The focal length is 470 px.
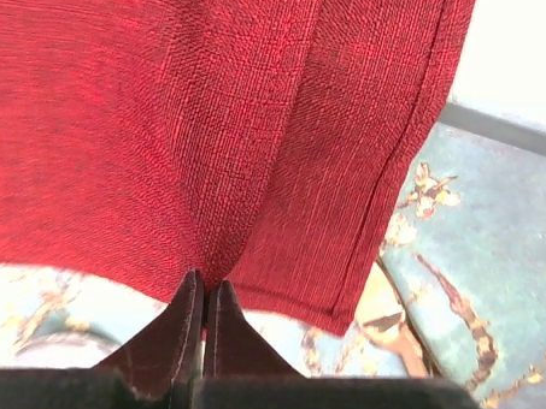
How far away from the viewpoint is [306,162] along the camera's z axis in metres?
0.16

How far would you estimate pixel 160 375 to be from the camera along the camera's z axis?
7.1 cm

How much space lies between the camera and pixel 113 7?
0.14 meters

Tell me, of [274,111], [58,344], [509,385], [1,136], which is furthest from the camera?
[509,385]

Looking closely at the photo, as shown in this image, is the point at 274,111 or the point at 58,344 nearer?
the point at 274,111

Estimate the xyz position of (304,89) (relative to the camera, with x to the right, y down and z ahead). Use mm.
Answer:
(9, -35, 148)

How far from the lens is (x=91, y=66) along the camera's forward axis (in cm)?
14.7

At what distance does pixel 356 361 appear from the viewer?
0.673ft

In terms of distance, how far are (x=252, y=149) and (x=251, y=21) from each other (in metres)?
0.04

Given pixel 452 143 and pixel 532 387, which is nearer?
pixel 452 143

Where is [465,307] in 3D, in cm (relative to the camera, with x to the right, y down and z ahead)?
(7.7, 4.1, 19.3)

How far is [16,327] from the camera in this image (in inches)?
7.96

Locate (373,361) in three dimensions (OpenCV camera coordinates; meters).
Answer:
(0.043, 0.068, 0.204)

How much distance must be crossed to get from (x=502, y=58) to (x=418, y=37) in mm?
34

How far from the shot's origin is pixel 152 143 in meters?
0.15

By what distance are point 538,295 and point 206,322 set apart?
0.15 m

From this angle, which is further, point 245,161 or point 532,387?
point 532,387

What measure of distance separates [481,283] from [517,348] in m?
0.04

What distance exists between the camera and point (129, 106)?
0.15m

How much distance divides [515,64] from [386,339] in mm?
113

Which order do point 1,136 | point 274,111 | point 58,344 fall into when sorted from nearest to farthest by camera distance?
point 274,111 < point 1,136 < point 58,344

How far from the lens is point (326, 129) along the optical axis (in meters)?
0.15

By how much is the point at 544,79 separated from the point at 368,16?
2.54 inches
